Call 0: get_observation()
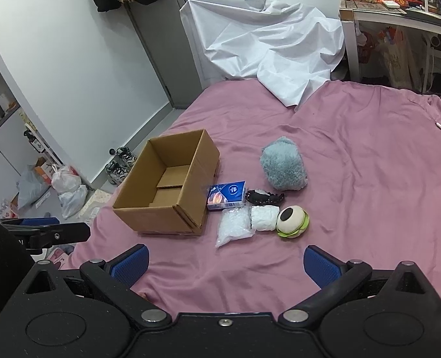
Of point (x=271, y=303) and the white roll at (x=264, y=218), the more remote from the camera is the white roll at (x=264, y=218).
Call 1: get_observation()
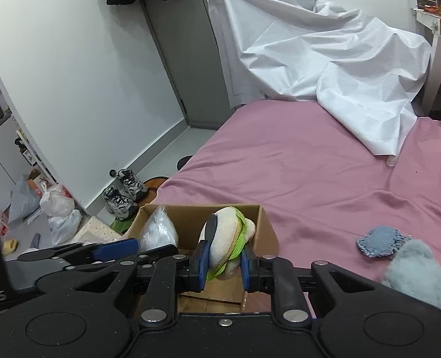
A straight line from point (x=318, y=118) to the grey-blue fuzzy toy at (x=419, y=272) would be three hundred eighty-nine millimetres long.
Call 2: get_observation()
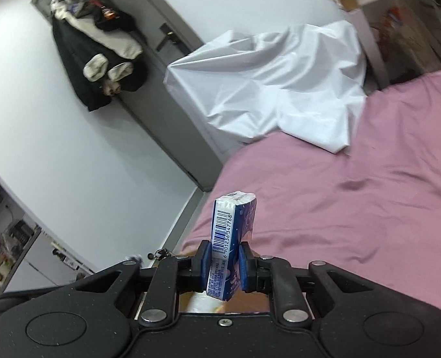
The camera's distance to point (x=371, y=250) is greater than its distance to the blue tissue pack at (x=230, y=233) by one hundred twelve millimetres.
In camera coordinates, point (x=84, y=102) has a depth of one thousand two hundred twenty-nine millimetres.
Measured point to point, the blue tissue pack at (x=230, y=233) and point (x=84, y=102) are one thousand four hundred fifty-nine millimetres apart.
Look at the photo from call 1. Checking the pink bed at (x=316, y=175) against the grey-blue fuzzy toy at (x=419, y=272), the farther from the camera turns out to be the pink bed.
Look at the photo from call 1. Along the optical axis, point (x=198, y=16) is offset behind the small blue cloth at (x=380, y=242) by eight hundred thirty millimetres.
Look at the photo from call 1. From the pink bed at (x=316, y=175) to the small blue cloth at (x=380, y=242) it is one hundred sixty-three millimetres.
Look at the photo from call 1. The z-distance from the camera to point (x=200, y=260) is one hundred five millimetres.
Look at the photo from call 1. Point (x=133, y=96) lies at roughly one thousand three hundred thirty millimetres from the camera.
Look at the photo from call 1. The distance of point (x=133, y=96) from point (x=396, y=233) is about one thousand four hundred forty millimetres.
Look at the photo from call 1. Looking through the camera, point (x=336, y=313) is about fifty-two millimetres away.
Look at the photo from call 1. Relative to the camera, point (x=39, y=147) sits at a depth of nine hundred fifty-four millimetres.
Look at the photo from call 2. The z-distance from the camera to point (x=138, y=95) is one thousand four hundred twenty millimetres.
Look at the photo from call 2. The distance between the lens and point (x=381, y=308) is forty-nine millimetres.
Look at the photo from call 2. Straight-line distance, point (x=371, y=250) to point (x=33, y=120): one thousand five hundred sixty millimetres.
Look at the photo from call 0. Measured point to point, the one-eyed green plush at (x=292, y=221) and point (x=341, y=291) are two hundred eighty-eight millimetres apart.
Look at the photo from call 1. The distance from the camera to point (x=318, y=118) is four hundred sixty-seven millimetres.
